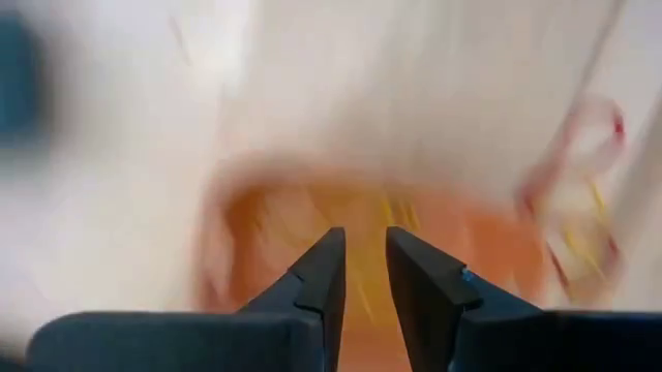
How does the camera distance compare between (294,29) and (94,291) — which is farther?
(94,291)

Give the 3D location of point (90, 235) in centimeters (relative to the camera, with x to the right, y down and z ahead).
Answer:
(-15.2, 2.8, 20.7)

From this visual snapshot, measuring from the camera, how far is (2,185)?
0.658 ft

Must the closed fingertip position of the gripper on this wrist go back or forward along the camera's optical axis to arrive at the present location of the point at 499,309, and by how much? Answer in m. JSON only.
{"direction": "back", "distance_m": 0.051}

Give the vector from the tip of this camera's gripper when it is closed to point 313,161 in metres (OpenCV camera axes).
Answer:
(-0.022, -0.036, 0.090)

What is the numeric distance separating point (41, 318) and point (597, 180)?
0.363 metres

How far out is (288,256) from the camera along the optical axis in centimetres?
20.6

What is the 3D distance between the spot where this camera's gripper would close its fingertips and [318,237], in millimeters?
97

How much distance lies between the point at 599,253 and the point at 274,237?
0.205 metres

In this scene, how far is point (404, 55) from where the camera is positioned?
18.9 centimetres

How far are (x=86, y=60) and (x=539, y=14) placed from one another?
0.257 meters

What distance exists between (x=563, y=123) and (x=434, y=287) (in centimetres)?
18.3

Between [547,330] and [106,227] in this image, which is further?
[106,227]

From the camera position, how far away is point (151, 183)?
0.201m

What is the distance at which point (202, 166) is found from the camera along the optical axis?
200 millimetres

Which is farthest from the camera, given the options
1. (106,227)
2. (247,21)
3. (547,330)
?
(106,227)

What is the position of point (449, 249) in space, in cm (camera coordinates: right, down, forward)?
(7.1, 3.7, 20.6)

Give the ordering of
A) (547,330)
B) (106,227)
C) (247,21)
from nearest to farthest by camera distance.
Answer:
(547,330) → (247,21) → (106,227)

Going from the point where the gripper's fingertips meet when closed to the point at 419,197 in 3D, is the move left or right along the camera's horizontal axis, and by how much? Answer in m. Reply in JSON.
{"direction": "right", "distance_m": 0.042}

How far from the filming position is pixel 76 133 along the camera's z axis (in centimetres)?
19.5

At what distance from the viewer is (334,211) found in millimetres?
201

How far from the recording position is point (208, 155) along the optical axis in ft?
0.651

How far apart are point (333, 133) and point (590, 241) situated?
175 millimetres

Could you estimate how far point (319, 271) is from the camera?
74 millimetres

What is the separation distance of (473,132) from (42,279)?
0.930ft

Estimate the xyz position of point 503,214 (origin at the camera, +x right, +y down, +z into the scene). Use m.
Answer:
(0.104, 0.015, 0.206)

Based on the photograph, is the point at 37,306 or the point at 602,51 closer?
the point at 602,51
